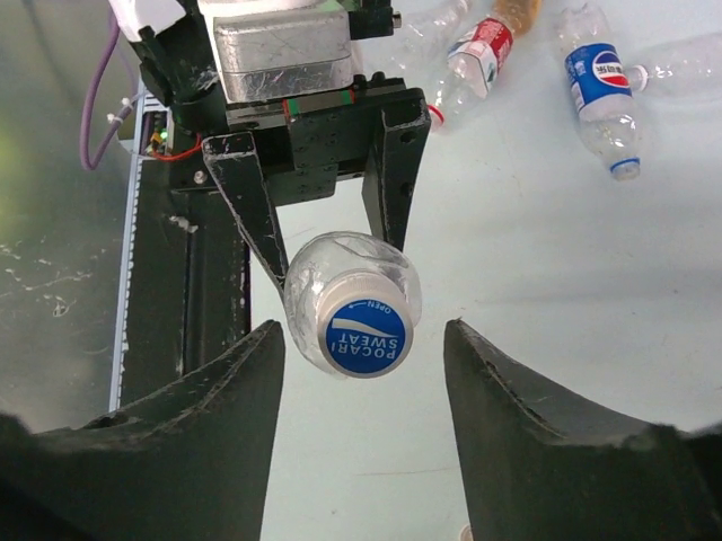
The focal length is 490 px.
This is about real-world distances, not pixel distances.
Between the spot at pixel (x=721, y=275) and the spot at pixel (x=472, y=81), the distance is 35.6 cm.
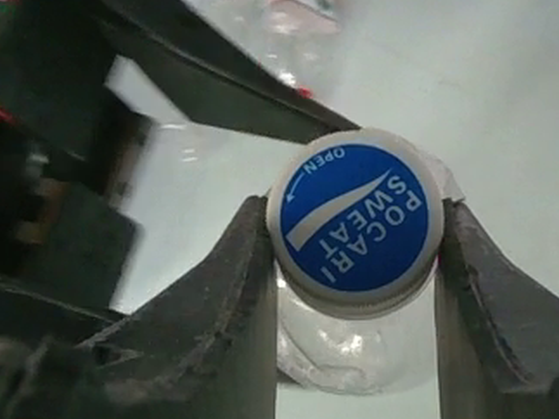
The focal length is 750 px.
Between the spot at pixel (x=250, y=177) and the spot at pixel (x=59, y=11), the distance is 38.4 cm.
